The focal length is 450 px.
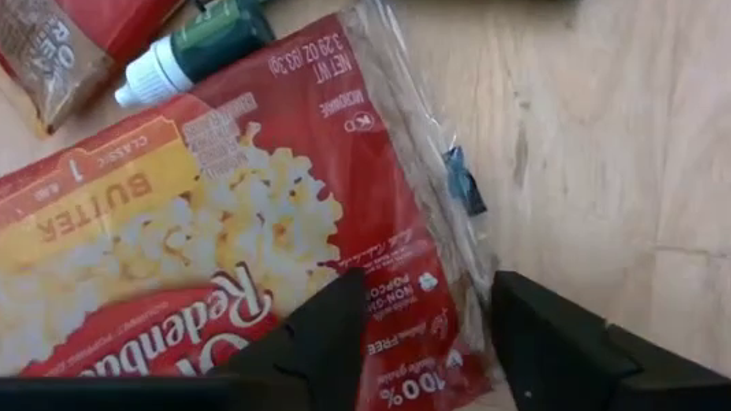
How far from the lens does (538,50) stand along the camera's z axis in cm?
10.4

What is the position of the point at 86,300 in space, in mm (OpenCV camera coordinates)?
(-66, 22, 106)

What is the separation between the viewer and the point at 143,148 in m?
0.11

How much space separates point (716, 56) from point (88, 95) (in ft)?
0.53

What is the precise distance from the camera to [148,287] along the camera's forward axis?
10.4 cm

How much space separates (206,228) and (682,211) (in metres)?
0.11

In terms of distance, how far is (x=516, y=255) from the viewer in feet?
0.33

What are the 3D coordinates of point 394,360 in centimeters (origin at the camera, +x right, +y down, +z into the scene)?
(0.6, 3.3, 9.2)

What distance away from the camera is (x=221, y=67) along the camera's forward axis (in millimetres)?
113

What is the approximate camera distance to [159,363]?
0.10m

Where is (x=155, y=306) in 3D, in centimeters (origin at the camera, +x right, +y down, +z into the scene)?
(-4.8, 2.3, 10.3)

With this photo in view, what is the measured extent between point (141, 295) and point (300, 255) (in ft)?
0.13

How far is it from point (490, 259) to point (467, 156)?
0.03 metres

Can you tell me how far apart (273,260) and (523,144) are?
64 millimetres

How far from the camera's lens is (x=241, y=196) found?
0.10 m

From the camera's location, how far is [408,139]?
0.10 metres

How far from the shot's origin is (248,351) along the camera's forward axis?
0.218 ft

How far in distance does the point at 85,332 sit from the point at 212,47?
7.4 centimetres

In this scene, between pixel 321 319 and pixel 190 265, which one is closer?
pixel 321 319

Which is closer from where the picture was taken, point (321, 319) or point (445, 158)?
point (321, 319)

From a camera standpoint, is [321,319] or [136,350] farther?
[136,350]
